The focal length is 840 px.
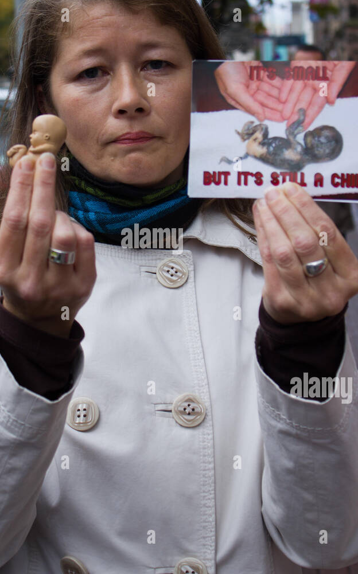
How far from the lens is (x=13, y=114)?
191 cm

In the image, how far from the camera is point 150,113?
158 centimetres

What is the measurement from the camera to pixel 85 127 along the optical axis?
64.0 inches

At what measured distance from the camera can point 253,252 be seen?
5.71 ft

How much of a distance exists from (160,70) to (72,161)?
0.88ft

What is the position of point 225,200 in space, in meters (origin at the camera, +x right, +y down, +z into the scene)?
(0.10, -0.18, 1.80)

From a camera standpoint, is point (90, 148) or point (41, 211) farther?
point (90, 148)

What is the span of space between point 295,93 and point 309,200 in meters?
0.24

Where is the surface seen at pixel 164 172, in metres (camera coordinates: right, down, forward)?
(-0.03, -0.22, 1.64)

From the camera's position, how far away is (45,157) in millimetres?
1222

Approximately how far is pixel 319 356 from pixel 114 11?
0.80m

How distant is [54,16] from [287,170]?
0.65 metres

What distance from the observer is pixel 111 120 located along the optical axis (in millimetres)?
1592

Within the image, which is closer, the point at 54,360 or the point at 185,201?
the point at 54,360

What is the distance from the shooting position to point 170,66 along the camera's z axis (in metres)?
1.64

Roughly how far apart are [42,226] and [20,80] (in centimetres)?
77

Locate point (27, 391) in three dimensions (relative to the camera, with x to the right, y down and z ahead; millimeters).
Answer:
(-229, 159, 1277)

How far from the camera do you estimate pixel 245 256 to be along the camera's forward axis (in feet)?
5.76

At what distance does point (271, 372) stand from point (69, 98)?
678mm

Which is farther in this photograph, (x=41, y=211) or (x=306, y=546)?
(x=306, y=546)

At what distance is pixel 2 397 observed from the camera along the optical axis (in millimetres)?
1286
